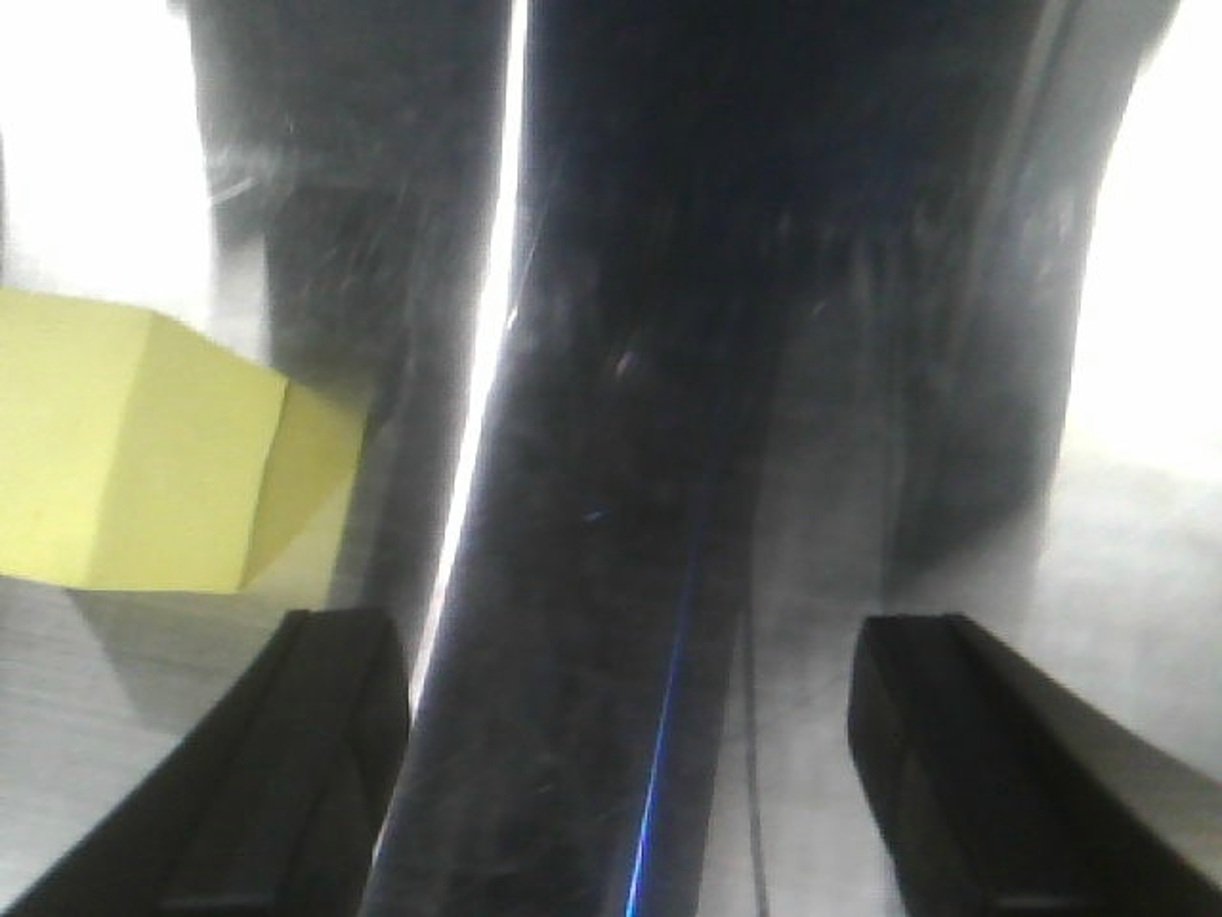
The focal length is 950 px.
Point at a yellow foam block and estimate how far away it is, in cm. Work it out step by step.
Pixel: (167, 463)
Edge pixels: (149, 589), (186, 328)
Size in the image = sqrt((186 - 149)^2 + (589 - 328)^2) = 264 px
Real size ≈ 6.1 cm
Depth = focal length * real size / size in the image = 950 * 6.1 / 264 = 22.0 cm
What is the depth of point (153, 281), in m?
0.28
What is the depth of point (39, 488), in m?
0.20
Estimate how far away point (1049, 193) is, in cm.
25.5
